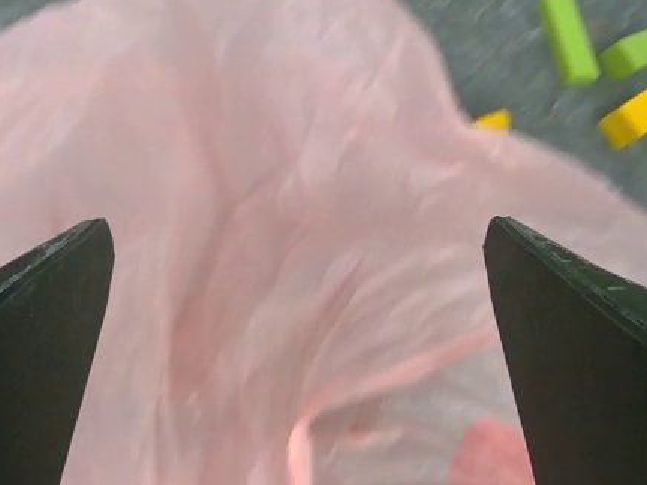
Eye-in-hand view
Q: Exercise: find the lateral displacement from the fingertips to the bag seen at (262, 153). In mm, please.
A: 18 mm left
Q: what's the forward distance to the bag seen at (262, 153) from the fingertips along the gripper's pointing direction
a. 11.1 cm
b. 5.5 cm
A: a
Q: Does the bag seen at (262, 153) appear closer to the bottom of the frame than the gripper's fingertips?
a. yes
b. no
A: b
